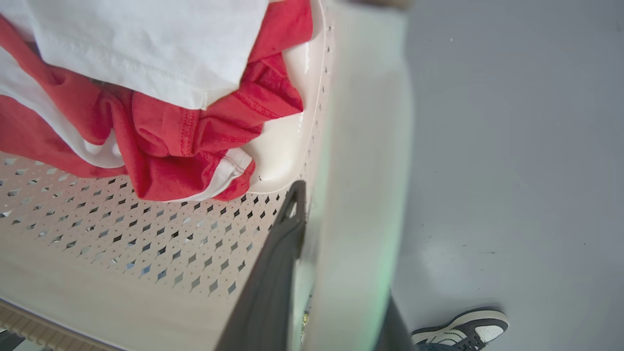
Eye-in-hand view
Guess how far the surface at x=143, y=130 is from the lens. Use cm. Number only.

16.5

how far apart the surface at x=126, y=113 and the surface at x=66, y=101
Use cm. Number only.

3.2

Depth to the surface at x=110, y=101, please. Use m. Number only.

0.160

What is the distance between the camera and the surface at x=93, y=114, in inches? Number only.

6.1

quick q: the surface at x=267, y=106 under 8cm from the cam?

no

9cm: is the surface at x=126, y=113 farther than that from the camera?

yes

